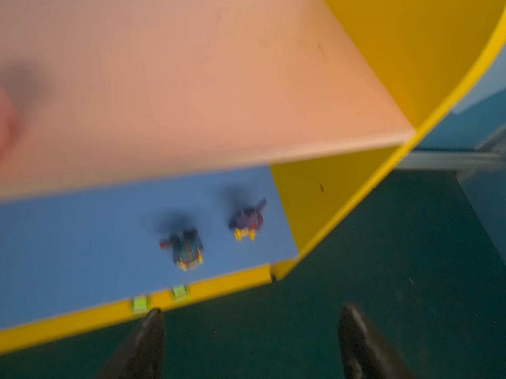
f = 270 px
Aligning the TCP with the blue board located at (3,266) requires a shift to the left.
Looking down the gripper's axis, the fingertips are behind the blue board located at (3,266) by seventeen centimetres.
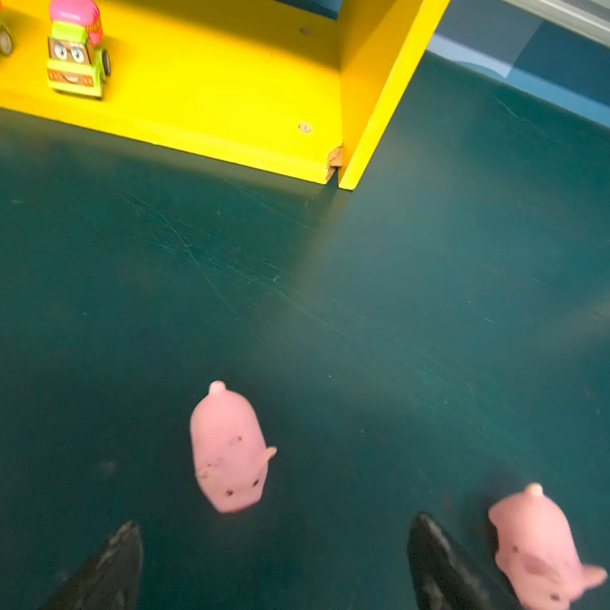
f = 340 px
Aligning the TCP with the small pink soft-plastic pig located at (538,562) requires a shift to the right.
